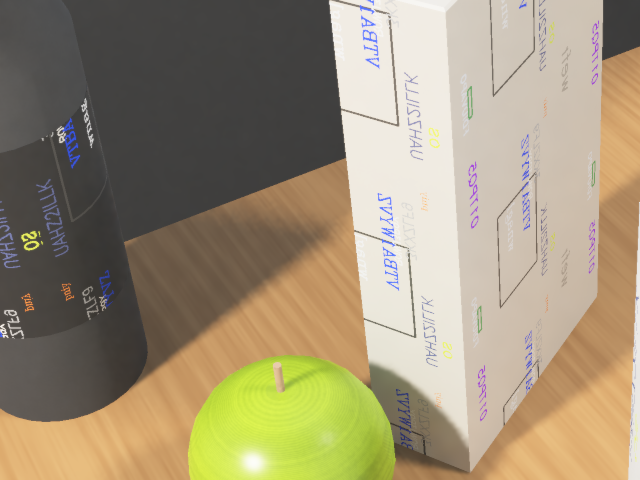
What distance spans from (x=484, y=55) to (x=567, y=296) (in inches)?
5.48

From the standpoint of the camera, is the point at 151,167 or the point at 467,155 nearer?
the point at 467,155

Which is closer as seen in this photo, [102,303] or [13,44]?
[13,44]

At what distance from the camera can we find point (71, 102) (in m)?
0.480

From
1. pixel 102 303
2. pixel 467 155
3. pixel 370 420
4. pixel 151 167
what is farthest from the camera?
pixel 151 167

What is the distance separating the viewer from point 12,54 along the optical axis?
0.457 m

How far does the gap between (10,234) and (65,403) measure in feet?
0.250

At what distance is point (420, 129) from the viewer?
0.426m

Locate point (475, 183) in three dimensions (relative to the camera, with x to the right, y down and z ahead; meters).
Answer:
(0.044, -0.016, 0.443)

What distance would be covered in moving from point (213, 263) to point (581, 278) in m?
0.143

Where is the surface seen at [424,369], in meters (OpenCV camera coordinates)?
(0.032, 0.040, 0.487)

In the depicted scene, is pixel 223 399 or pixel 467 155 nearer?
pixel 467 155

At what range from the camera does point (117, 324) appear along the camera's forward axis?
0.535 metres

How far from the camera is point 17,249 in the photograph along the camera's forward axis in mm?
494

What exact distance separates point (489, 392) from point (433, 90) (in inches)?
4.93

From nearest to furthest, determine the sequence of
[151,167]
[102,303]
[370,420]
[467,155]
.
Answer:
1. [467,155]
2. [370,420]
3. [102,303]
4. [151,167]

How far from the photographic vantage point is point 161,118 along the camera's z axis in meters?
0.975

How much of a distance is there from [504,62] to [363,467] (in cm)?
12.4

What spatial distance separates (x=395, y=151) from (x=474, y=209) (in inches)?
1.19

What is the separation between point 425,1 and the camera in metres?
0.399

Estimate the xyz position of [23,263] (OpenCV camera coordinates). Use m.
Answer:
(-0.094, 0.007, 0.498)

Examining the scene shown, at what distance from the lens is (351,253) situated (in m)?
0.597

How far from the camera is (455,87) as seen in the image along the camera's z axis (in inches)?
16.28
